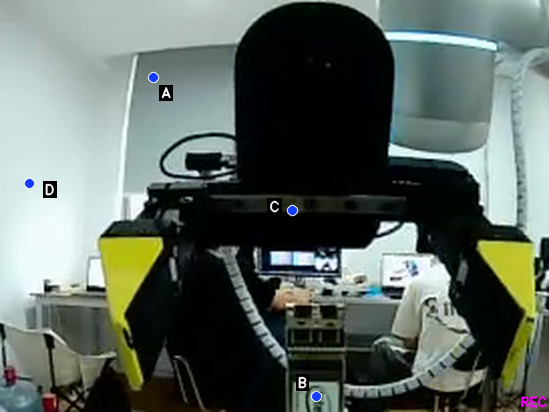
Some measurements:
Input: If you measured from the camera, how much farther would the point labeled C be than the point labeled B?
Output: 0.07 m
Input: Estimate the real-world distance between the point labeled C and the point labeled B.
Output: 0.09 m
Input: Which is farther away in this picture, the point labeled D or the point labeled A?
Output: The point labeled A
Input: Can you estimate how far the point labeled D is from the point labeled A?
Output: 1.35 m
